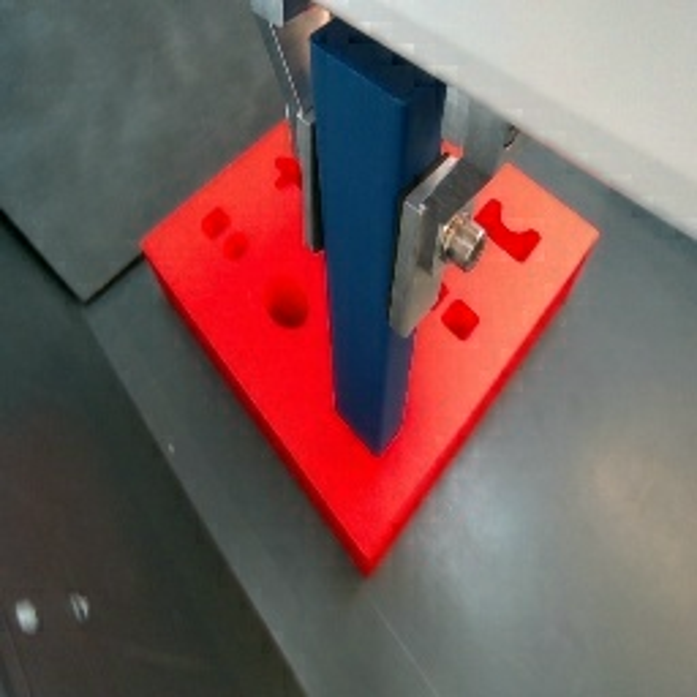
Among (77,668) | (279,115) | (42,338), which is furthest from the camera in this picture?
(279,115)

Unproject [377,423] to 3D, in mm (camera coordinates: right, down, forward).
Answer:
(16, 24, 192)

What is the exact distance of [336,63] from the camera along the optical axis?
0.338 ft

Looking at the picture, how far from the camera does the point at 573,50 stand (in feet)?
0.202

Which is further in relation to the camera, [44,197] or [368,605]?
[44,197]

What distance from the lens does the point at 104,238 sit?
0.343 metres

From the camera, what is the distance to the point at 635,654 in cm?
23.3

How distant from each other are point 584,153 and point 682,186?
13 millimetres

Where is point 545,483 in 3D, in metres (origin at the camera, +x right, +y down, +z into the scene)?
(0.132, 0.064, 0.273)

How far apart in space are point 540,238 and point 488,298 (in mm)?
57

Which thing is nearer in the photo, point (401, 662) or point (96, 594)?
point (96, 594)

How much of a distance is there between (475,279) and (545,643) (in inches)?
6.55

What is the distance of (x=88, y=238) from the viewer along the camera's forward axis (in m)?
0.338

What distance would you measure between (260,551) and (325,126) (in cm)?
20.9

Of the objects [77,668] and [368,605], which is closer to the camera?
[77,668]

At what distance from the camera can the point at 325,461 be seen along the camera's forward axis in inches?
9.24

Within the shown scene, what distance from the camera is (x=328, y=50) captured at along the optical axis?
103mm

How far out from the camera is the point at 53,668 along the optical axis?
0.425 ft

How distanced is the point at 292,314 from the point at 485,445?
0.488 ft

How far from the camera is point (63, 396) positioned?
0.780 feet

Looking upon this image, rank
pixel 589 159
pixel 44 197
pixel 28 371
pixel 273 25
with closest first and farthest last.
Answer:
pixel 589 159, pixel 273 25, pixel 28 371, pixel 44 197

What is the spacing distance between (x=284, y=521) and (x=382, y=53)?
0.726 feet

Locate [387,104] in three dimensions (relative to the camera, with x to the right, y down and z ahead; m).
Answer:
(0.011, -0.043, 0.098)
